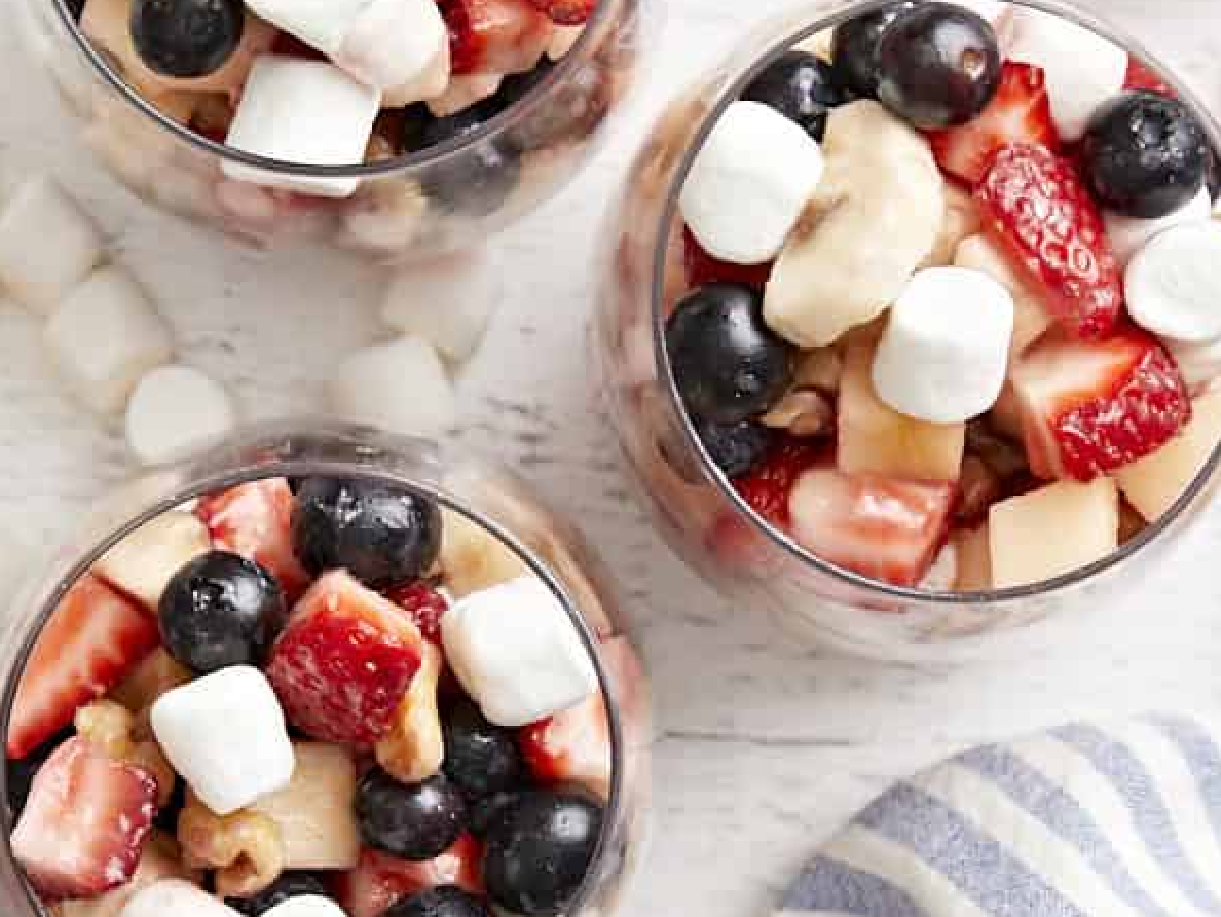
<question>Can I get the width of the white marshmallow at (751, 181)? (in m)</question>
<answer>0.013 m</answer>
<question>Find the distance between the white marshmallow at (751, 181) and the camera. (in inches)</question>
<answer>17.1 in</answer>
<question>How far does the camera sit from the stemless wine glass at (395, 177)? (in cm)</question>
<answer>44.2 cm</answer>
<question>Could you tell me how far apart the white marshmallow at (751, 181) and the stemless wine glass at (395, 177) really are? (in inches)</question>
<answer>1.5 in</answer>
